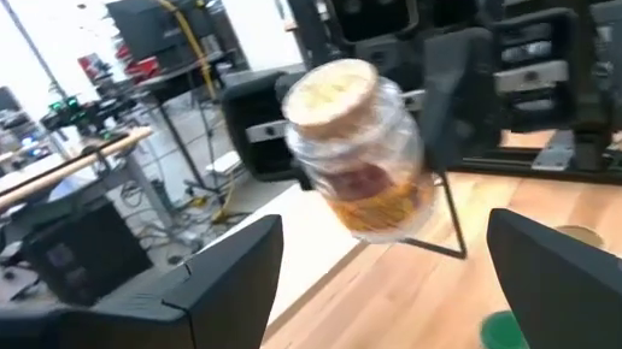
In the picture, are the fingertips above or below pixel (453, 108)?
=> Below.
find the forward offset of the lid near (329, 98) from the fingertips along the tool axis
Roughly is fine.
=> 0.01 m.
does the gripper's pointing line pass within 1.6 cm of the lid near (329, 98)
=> No.
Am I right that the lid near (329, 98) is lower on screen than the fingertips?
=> No.
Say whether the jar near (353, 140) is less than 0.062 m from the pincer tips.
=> Yes.
